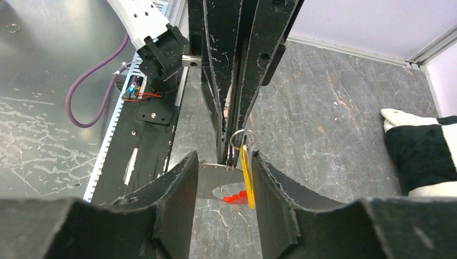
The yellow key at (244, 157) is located 0.9 inches from the end effector's fingertips.
